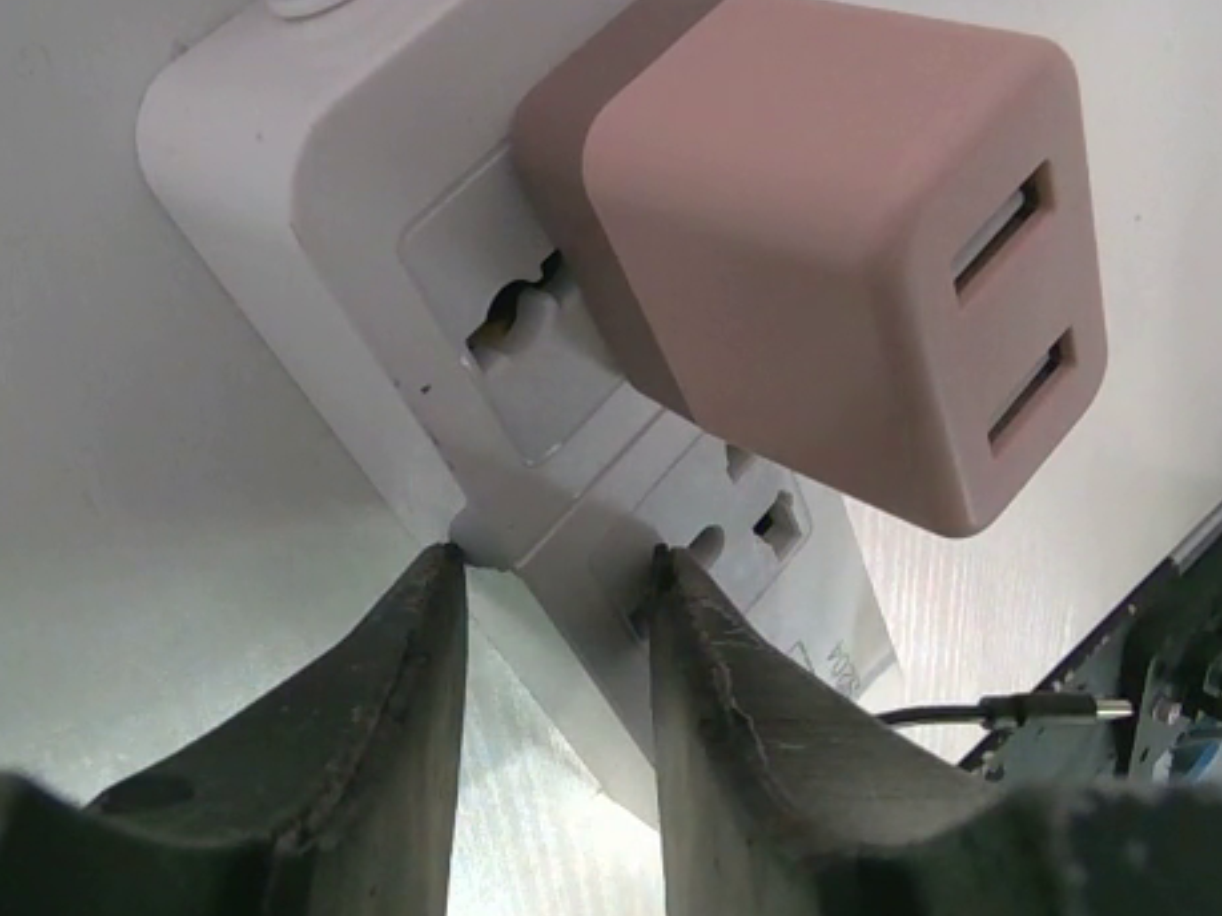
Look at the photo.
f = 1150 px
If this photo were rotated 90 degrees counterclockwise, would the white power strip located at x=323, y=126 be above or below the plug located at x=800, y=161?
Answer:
below
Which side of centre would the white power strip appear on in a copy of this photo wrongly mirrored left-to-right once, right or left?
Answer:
right
